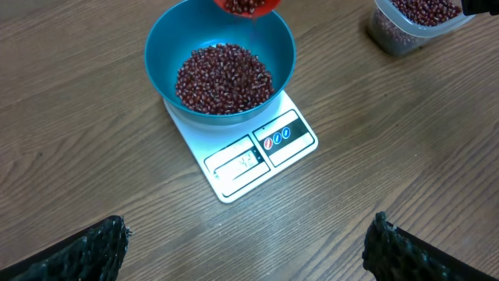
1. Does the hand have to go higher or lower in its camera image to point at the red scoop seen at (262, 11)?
up
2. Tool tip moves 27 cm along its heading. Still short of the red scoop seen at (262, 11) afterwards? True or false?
false
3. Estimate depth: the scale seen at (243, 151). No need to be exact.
33 cm
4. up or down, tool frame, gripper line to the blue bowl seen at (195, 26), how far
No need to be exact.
6 cm up
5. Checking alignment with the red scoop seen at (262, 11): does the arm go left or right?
right
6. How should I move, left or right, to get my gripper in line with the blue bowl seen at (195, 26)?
left
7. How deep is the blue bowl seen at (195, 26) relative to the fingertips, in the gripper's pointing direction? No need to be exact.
29 cm
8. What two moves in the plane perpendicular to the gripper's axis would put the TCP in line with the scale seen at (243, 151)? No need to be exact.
1 cm to the left and 8 cm down
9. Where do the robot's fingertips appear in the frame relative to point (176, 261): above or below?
above
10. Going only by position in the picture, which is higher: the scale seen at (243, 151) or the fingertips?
the scale seen at (243, 151)
